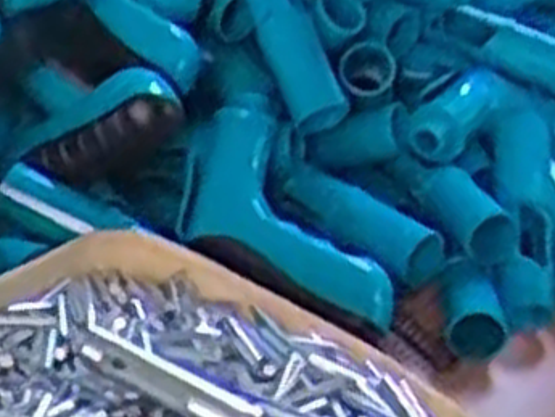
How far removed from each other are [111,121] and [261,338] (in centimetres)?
13.1

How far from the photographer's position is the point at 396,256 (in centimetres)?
63.6

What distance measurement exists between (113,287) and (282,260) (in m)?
0.089

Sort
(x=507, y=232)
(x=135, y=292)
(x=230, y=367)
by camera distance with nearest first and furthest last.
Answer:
(x=230, y=367), (x=135, y=292), (x=507, y=232)

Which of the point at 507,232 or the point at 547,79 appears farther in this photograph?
the point at 547,79

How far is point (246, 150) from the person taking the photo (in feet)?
2.082

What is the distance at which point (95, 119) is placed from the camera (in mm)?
602

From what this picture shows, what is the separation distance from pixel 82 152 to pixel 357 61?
8.13 inches

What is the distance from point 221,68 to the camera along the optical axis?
2.320 ft

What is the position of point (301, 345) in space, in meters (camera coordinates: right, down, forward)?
(0.010, 0.060, 0.550)

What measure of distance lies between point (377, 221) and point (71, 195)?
0.520ft

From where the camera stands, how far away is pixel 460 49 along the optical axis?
76.8 centimetres

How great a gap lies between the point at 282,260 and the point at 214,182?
56 millimetres

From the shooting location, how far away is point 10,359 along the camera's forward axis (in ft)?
1.732

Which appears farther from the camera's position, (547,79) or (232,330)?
(547,79)

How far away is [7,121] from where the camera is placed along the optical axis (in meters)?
0.629

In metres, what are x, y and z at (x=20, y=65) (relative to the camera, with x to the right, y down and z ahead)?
(-0.130, -0.073, 0.623)

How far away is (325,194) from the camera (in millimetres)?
667

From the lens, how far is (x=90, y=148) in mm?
605

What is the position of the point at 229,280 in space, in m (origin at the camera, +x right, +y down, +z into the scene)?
(-0.023, 0.034, 0.587)

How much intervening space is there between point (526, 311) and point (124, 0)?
26.4 centimetres

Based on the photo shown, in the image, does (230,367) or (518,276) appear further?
(518,276)

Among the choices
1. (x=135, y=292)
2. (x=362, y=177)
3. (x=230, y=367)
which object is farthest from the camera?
(x=362, y=177)
